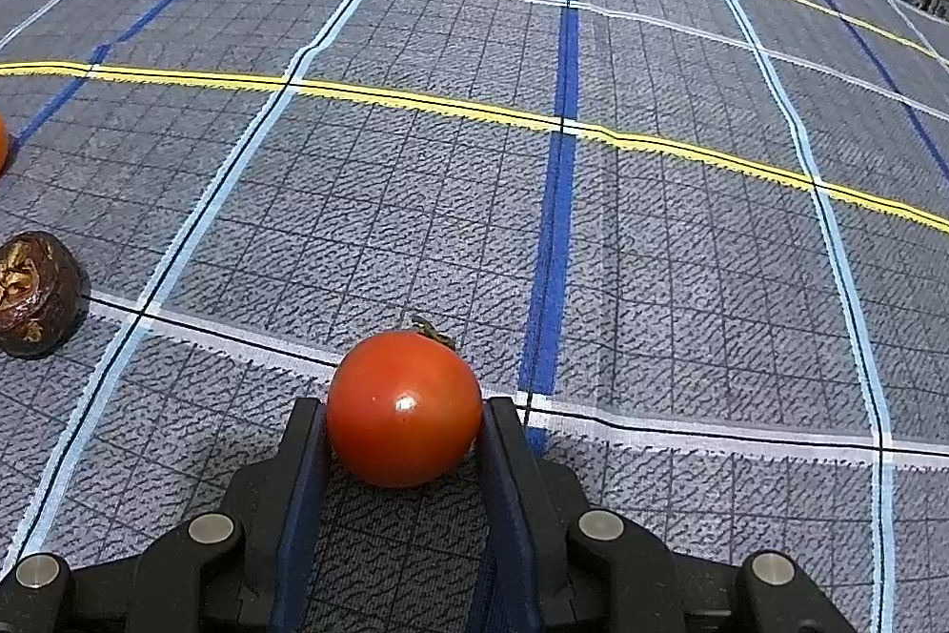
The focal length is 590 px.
If the red tomato located at x=405, y=400 stays put and the brown wrinkled fruit located at x=24, y=301 is nudged sideways toward it, is the brown wrinkled fruit located at x=24, y=301 nudged left or right? Answer: Right.
Which direction, right or left, must x grow across the image so that the red tomato located at x=405, y=400 gets a larger x than the brown wrinkled fruit located at x=24, y=301? Answer: Right.
